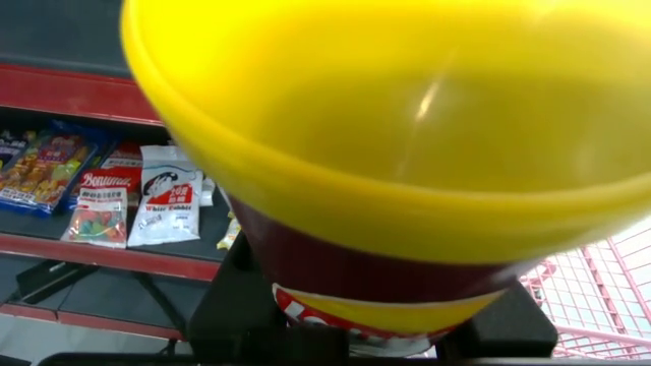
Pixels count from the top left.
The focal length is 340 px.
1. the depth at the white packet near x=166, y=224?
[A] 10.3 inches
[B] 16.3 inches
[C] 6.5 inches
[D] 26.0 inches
[D]
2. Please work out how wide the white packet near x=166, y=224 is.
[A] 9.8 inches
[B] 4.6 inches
[B]
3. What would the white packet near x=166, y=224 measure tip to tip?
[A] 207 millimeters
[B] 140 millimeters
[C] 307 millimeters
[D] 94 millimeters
[A]
